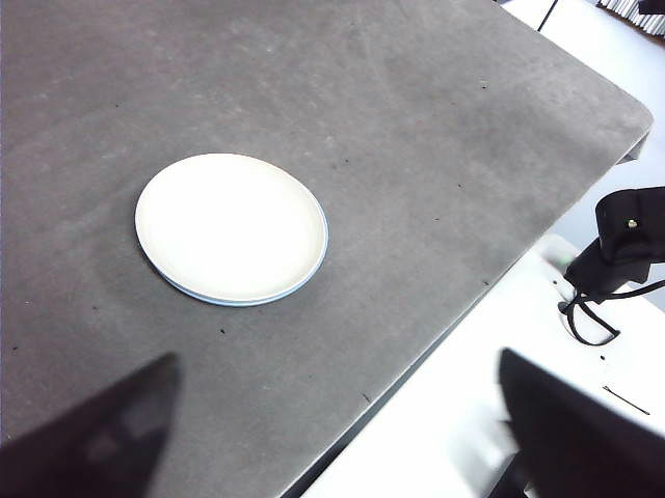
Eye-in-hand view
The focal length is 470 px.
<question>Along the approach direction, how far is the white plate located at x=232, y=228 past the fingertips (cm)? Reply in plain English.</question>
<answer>The forward offset of the white plate located at x=232, y=228 from the gripper's fingertips along the gripper's axis is 40.5 cm.</answer>
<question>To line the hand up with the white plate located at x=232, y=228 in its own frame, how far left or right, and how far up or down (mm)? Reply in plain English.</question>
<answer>The in-plane displacement from the gripper axis to the white plate located at x=232, y=228 amounts to 124 mm to the left and 94 mm down.</answer>
